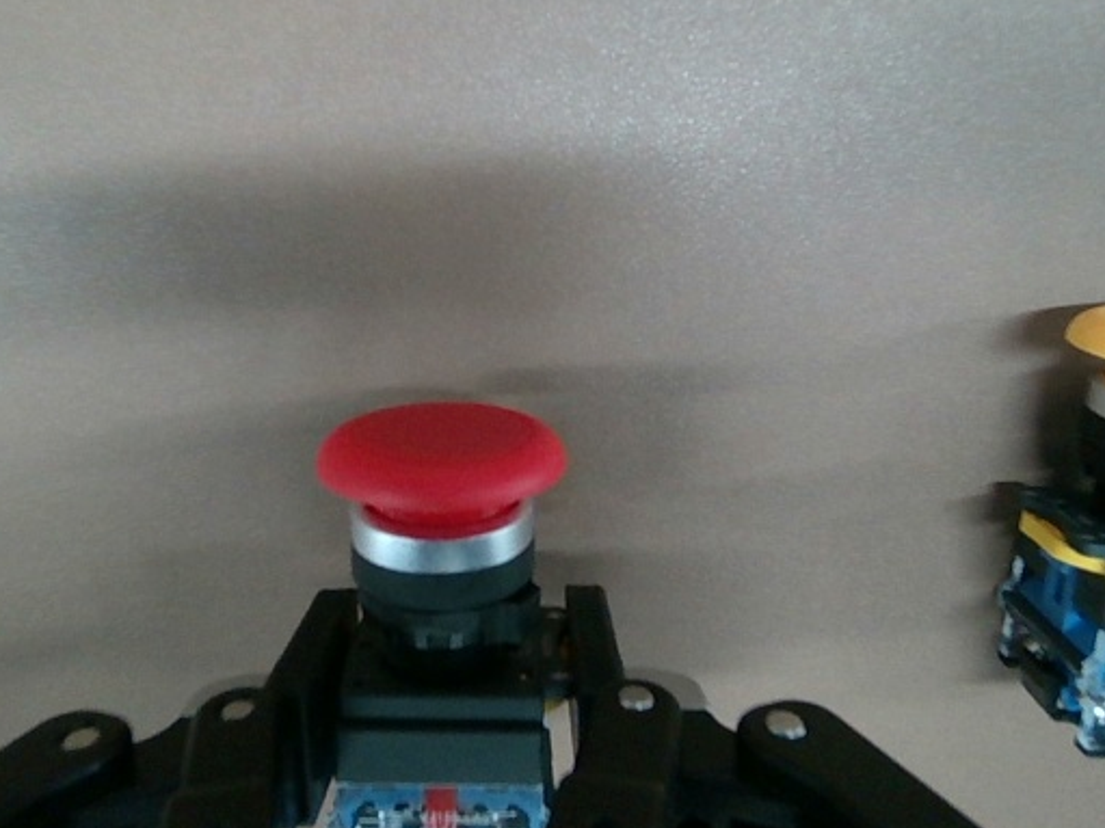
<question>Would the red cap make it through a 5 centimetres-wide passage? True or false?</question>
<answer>True.</answer>
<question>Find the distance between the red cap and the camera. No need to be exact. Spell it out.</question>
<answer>Twelve centimetres.</answer>
